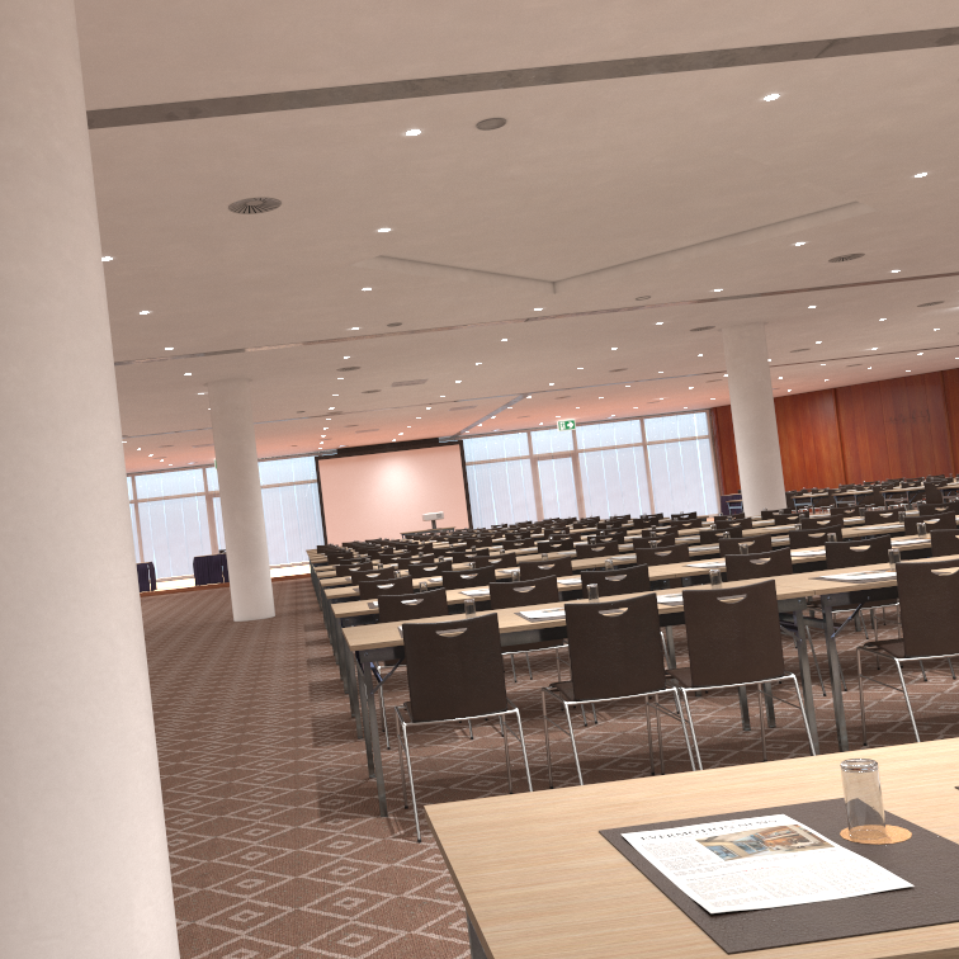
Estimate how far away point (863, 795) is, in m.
1.735
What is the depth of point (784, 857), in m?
1.707
